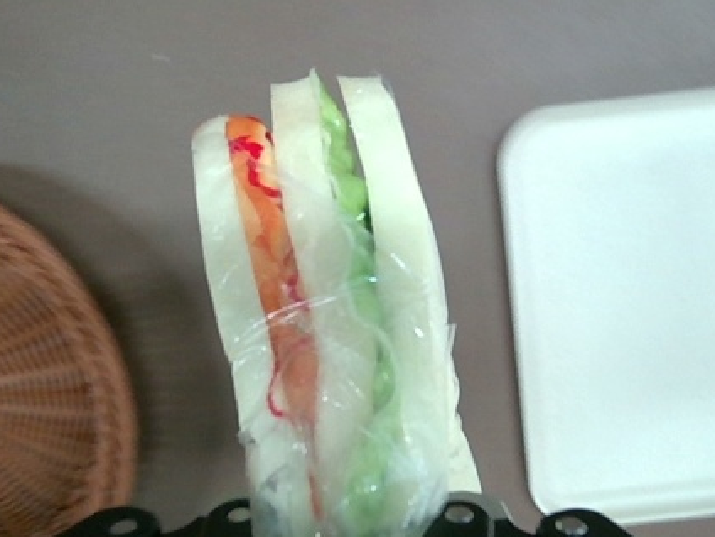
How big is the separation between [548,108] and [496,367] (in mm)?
162

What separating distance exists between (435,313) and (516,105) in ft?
0.95

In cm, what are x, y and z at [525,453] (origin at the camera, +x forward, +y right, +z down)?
(41.6, 10.8, 11.9)

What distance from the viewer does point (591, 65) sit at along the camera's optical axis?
14.56 inches

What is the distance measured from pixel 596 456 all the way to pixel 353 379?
345mm

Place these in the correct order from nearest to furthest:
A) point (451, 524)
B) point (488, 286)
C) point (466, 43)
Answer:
point (451, 524) < point (466, 43) < point (488, 286)

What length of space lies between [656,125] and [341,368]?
0.33 meters

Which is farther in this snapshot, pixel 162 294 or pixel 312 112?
pixel 162 294

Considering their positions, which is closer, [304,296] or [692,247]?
[304,296]

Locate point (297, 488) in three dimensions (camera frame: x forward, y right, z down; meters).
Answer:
(0.112, -0.010, 0.037)

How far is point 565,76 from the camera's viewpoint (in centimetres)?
37.3

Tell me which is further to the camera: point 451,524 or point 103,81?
point 103,81

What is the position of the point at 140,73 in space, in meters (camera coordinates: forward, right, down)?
(0.396, -0.127, -0.115)

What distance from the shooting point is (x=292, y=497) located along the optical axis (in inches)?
4.41

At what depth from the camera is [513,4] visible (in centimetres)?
36.8

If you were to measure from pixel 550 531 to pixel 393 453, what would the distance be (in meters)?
0.03

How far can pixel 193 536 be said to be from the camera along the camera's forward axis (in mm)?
116

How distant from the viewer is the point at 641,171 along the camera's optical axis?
37.5cm

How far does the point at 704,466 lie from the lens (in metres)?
0.41

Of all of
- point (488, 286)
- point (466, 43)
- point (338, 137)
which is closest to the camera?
point (338, 137)

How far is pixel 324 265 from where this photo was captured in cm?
12.5

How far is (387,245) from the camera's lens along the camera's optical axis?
12.6cm

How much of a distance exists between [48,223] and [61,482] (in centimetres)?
16.3
